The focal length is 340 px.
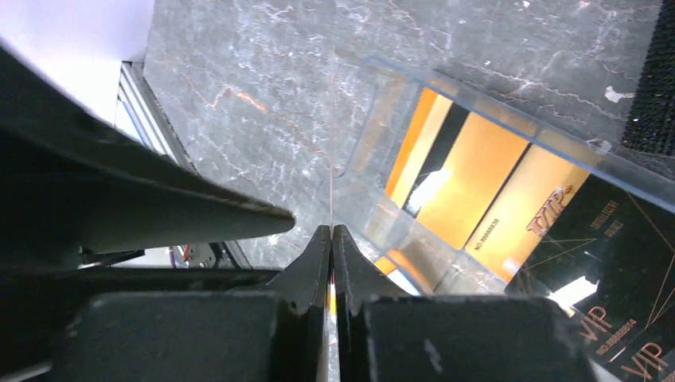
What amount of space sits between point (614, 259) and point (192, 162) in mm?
468

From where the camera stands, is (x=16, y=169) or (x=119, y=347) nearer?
(x=119, y=347)

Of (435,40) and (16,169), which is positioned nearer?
(16,169)

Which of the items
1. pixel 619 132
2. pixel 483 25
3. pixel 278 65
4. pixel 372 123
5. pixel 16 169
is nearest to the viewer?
pixel 16 169

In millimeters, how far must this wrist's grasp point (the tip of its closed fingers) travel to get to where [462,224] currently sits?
113

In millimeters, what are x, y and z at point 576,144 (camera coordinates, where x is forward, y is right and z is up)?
(175, 124, 25)

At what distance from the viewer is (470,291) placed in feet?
0.749

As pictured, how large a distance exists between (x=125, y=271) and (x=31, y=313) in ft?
0.067

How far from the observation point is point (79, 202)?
9.2 cm

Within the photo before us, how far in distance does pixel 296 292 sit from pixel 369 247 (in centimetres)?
20.9

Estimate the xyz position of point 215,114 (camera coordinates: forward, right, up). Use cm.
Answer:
(41.6, -14.6, 9.5)

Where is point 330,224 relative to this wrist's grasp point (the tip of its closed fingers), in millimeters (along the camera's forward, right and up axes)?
(159, -3, -11)

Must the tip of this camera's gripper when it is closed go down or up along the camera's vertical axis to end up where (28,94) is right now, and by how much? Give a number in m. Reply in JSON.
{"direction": "up", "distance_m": 0.038}

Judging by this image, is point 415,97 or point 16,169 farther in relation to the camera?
point 415,97

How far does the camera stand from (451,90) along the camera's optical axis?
0.215 m

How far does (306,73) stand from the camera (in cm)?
30.0

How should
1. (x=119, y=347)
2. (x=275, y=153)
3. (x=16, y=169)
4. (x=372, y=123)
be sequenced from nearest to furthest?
(x=119, y=347)
(x=16, y=169)
(x=372, y=123)
(x=275, y=153)

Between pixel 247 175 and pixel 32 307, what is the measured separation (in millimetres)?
332

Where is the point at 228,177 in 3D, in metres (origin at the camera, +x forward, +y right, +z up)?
(0.418, -0.130, 0.018)

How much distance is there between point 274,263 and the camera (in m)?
0.381

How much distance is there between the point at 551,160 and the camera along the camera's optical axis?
0.184 meters

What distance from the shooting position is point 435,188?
0.766 ft

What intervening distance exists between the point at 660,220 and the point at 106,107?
0.764m

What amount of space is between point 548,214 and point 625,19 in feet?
0.320

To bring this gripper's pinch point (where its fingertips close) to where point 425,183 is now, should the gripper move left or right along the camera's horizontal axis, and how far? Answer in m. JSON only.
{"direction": "right", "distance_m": 0.063}

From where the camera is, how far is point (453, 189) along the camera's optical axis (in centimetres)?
22.5

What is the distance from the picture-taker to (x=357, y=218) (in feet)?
0.939
